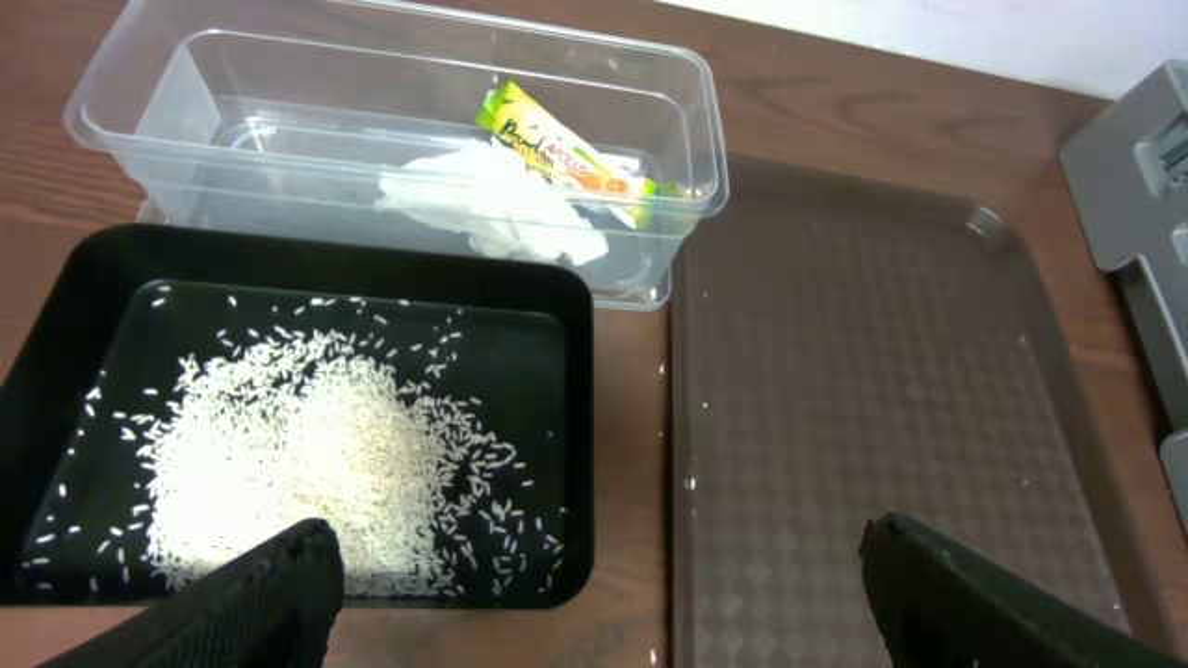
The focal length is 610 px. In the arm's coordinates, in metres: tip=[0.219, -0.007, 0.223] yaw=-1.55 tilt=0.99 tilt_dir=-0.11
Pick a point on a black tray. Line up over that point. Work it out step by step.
Black tray: at (108, 342)
Where the gripper would land: (498, 637)
Error right in the image ≈ -0.221 m
Error up in the image ≈ 0.137 m
Image right, in the arm's axes = (cos(yaw), sin(yaw)) = (cos(-1.55), sin(-1.55)) = (0.021, -1.000)
Image up, in the arm's axes = (-sin(yaw), cos(yaw)) = (1.000, 0.021)
Move = error right * image right + error up * image up = -0.221 * (0.021, -1.000) + 0.137 * (1.000, 0.021) = (0.132, 0.224) m
New position = tip + move = (0.219, -0.007) + (0.132, 0.224) = (0.351, 0.217) m
Length of the move = sqrt(0.132^2 + 0.224^2) = 0.260 m
Lined up to begin with (within 0.02 m)? 0.260 >= 0.02, so no
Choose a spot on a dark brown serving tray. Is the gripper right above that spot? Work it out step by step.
Dark brown serving tray: at (877, 392)
Where the gripper would land: (498, 637)
Error right in the image ≈ 0.237 m
Error up in the image ≈ 0.152 m
Image right, in the arm's axes = (cos(yaw), sin(yaw)) = (cos(-1.55), sin(-1.55)) = (0.021, -1.000)
Image up, in the arm's axes = (-sin(yaw), cos(yaw)) = (1.000, 0.021)
Move = error right * image right + error up * image up = 0.237 * (0.021, -1.000) + 0.152 * (1.000, 0.021) = (0.157, -0.234) m
New position = tip + move = (0.219, -0.007) + (0.157, -0.234) = (0.376, -0.241) m
Length of the move = sqrt(0.157^2 + (-0.234)^2) = 0.282 m
Lined up (within 0.02 m)? 0.282 >= 0.02, so no
